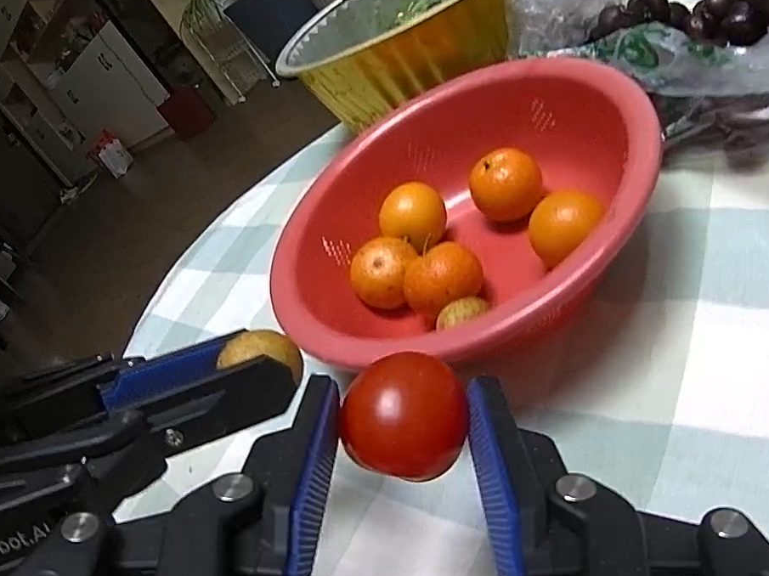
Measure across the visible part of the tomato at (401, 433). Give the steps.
Real span ≈ 3.0 cm
Edges: (391, 477), (422, 353)
Span in pixels = √((422 − 391)² + (477 − 353)²) = 128 px
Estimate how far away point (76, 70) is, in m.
3.432
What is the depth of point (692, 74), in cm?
19.4
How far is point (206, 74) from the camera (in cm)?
295.6
